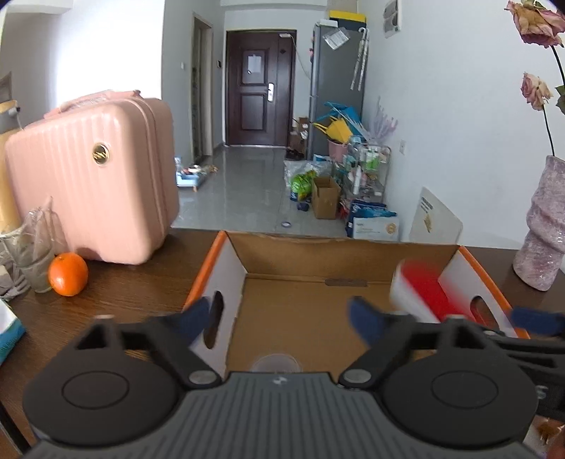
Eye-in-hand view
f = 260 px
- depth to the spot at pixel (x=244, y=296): 32 cm.
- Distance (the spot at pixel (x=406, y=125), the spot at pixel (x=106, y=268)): 173 cm.
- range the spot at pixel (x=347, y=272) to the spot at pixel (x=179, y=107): 296 cm.
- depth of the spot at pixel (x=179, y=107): 258 cm.
